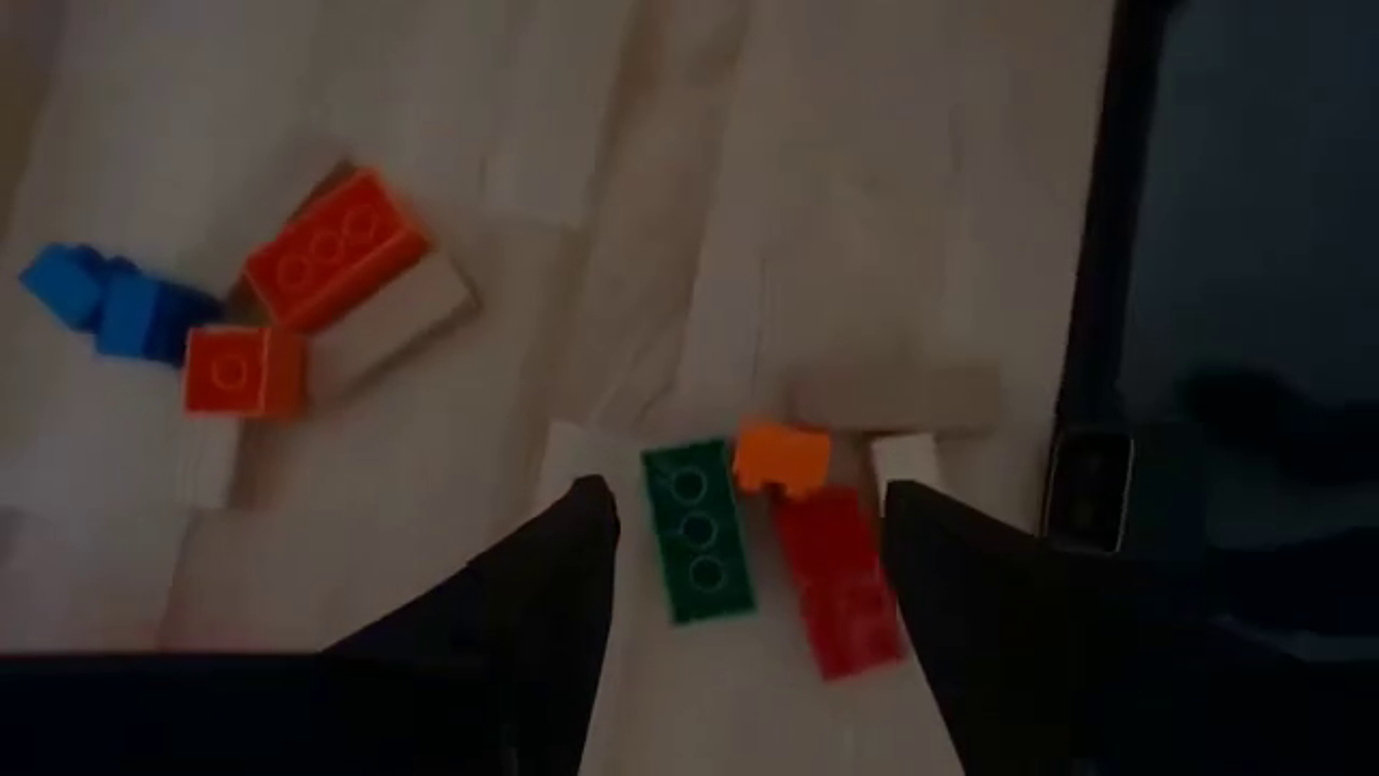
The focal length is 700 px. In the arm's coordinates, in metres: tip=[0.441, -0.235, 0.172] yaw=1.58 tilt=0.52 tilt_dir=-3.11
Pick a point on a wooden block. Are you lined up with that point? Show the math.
Wooden block: at (423, 300)
Going straight down, the gripper lands at: (728, 516)
Error right in the picture ≈ -0.119 m
Error up in the picture ≈ 0.084 m
Picture right, in the arm's axes = (cos(yaw), sin(yaw)) = (cos(1.58), sin(1.58)) = (-0.009, 1.000)
Picture up, in the arm's axes = (-sin(yaw), cos(yaw)) = (-1.000, -0.009)
Move = error right * picture right + error up * picture up = -0.119 * (-0.009, 1.000) + 0.084 * (-1.000, -0.009) = (-0.083, -0.120) m
Target = tip + move = (0.441, -0.235) + (-0.083, -0.120) = (0.358, -0.355) m
Distance to move = sqrt((-0.083)^2 + (-0.120)^2) = 0.146 m
Lined up (within 0.02 m)? 0.146 >= 0.02, so no
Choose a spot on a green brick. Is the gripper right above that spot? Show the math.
Green brick: at (697, 527)
Going straight down, the gripper lands at: (728, 516)
Error right in the picture ≈ -0.011 m
Error up in the picture ≈ -0.004 m
Picture right, in the arm's axes = (cos(yaw), sin(yaw)) = (cos(1.58), sin(1.58)) = (-0.009, 1.000)
Picture up, in the arm's axes = (-sin(yaw), cos(yaw)) = (-1.000, -0.009)
Move = error right * picture right + error up * picture up = -0.011 * (-0.009, 1.000) + (-0.004) * (-1.000, -0.009) = (0.004, -0.011) m
Target = tip + move = (0.441, -0.235) + (0.004, -0.011) = (0.445, -0.246) m
Distance to move = sqrt(0.004^2 + (-0.011)^2) = 0.012 m
Lined up (within 0.02 m)? 0.012 < 0.02, so yes
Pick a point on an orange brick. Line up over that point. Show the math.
Orange brick: at (352, 240)
Going straight down, the gripper lands at: (728, 516)
Error right in the picture ≈ -0.146 m
Error up in the picture ≈ 0.106 m
Picture right, in the arm's axes = (cos(yaw), sin(yaw)) = (cos(1.58), sin(1.58)) = (-0.009, 1.000)
Picture up, in the arm's axes = (-sin(yaw), cos(yaw)) = (-1.000, -0.009)
Move = error right * picture right + error up * picture up = -0.146 * (-0.009, 1.000) + 0.106 * (-1.000, -0.009) = (-0.105, -0.147) m
Target = tip + move = (0.441, -0.235) + (-0.105, -0.147) = (0.336, -0.382) m
Distance to move = sqrt((-0.105)^2 + (-0.147)^2) = 0.181 m
Lined up already (within 0.02 m)? 0.181 >= 0.02, so no
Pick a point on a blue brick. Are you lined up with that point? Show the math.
Blue brick: at (59, 279)
Going straight down, the gripper lands at: (728, 516)
Error right in the picture ≈ -0.254 m
Error up in the picture ≈ 0.088 m
Picture right, in the arm's axes = (cos(yaw), sin(yaw)) = (cos(1.58), sin(1.58)) = (-0.009, 1.000)
Picture up, in the arm's axes = (-sin(yaw), cos(yaw)) = (-1.000, -0.009)
Move = error right * picture right + error up * picture up = -0.254 * (-0.009, 1.000) + 0.088 * (-1.000, -0.009) = (-0.086, -0.255) m
Target = tip + move = (0.441, -0.235) + (-0.086, -0.255) = (0.355, -0.490) m
Distance to move = sqrt((-0.086)^2 + (-0.255)^2) = 0.269 m
Lined up (within 0.02 m)? 0.269 >= 0.02, so no
